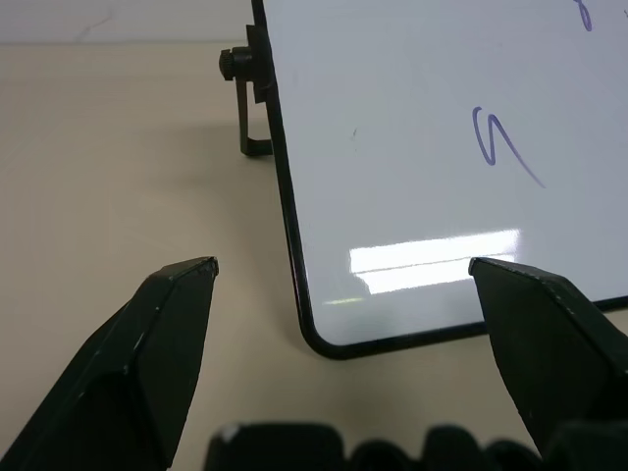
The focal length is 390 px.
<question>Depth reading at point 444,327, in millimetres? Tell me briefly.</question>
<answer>The distance from the camera to point 444,327 is 138 millimetres.</answer>
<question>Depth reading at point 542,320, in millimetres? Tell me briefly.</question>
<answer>The distance from the camera to point 542,320 is 74 millimetres.</answer>
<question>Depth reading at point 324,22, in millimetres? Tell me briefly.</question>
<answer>The distance from the camera to point 324,22 is 172 millimetres.</answer>
